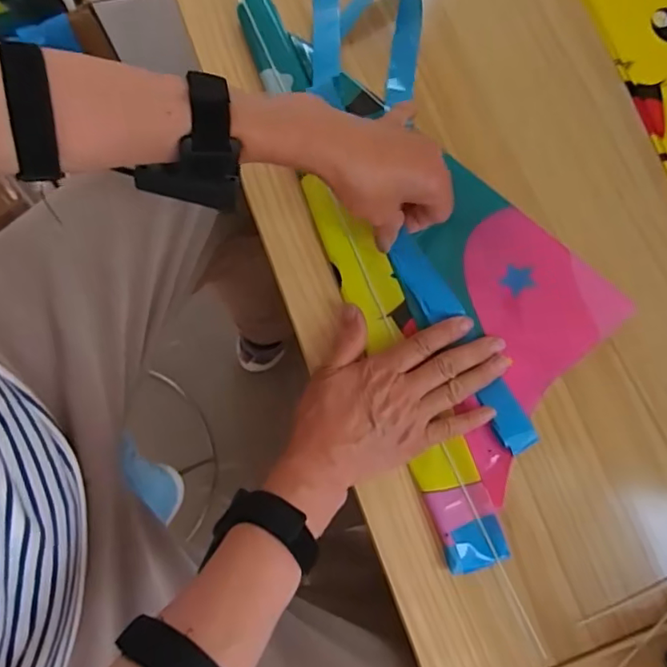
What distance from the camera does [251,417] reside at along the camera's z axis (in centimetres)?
94.7

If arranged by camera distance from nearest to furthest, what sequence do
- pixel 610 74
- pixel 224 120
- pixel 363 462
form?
pixel 224 120, pixel 363 462, pixel 610 74

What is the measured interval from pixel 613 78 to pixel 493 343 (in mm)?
276

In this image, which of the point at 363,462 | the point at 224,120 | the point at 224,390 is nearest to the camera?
the point at 224,120

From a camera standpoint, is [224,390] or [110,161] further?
[224,390]

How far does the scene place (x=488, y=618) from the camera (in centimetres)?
43.6

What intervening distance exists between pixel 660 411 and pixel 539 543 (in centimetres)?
14.6

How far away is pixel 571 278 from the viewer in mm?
454

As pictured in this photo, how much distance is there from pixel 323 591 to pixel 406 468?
0.544ft

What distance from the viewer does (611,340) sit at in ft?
1.527

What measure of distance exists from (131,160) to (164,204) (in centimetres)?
15.1

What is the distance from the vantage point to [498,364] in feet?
1.485

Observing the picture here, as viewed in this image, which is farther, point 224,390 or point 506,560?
point 224,390

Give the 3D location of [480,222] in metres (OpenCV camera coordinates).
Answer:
(0.122, -0.093, 0.461)

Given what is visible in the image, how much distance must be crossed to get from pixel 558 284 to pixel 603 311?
0.040 metres

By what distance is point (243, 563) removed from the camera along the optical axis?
1.100 ft

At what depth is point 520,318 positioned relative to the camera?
0.459 m

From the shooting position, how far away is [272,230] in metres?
0.456

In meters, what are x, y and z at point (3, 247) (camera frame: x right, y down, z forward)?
(-0.273, -0.071, 0.441)

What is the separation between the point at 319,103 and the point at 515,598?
39.2 centimetres

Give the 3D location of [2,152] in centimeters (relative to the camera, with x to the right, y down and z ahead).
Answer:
(-17.4, -9.5, 27.8)

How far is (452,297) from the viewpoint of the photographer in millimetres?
464

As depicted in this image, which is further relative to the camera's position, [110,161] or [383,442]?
[383,442]
